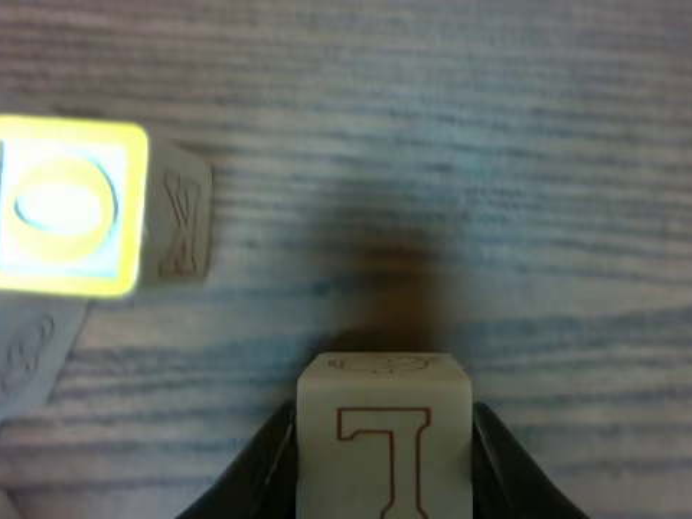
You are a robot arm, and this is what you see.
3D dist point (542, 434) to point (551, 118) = 0.07 m
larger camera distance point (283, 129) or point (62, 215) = point (283, 129)
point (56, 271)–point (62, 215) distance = 0.01 m
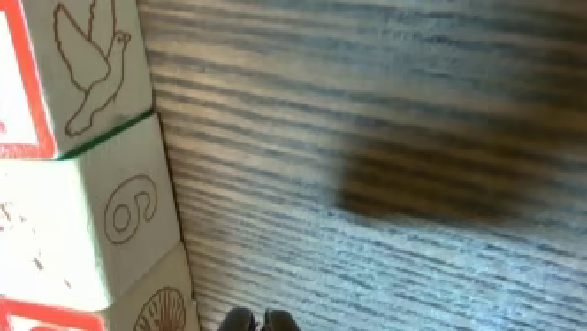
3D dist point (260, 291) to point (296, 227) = 0.02 m
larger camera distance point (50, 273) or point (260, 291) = point (260, 291)
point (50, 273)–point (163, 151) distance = 0.03 m
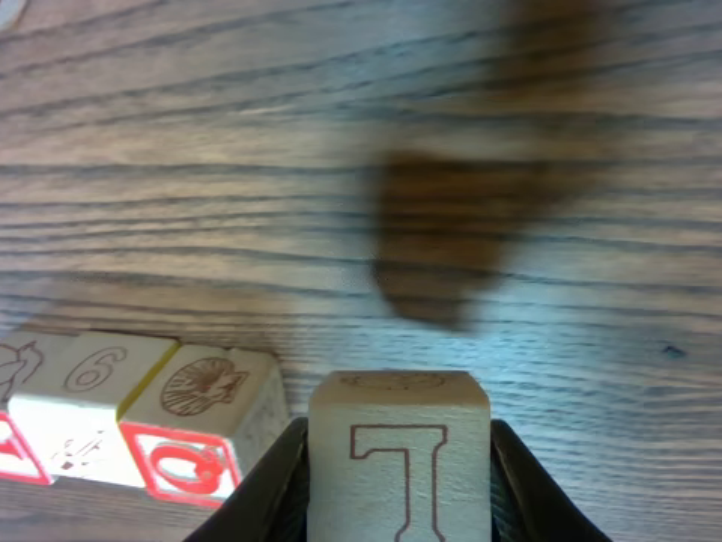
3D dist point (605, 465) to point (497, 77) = 0.11 m
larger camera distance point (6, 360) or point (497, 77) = point (6, 360)
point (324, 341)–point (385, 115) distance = 0.06 m
